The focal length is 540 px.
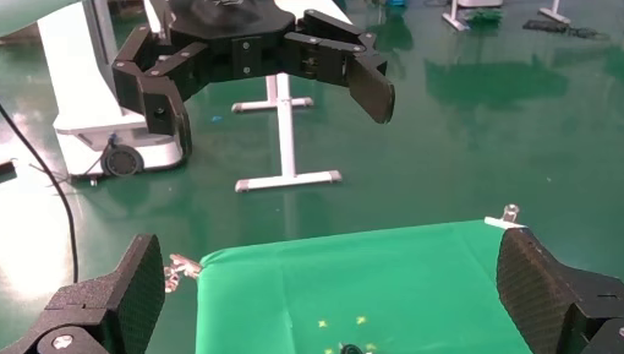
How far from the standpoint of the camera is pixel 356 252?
96.4cm

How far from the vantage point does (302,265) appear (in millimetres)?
934

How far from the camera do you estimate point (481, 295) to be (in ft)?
2.80

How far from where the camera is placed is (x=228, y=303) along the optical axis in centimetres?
85.3

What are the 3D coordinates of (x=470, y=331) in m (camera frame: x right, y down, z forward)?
(0.236, 0.230, 0.786)

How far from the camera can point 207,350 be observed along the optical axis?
2.502 feet

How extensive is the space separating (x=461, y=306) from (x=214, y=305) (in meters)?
0.39

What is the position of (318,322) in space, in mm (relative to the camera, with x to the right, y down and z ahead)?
(10, 225, 808)

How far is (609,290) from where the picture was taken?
0.12 m

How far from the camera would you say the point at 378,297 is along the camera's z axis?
2.811 ft

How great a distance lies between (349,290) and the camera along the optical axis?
0.87 m

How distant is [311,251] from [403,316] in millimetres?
222

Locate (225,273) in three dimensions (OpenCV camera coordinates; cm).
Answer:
(-15.1, 16.9, 91.6)

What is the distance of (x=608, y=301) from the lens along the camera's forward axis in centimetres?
11.2

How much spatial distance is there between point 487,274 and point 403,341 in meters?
0.22
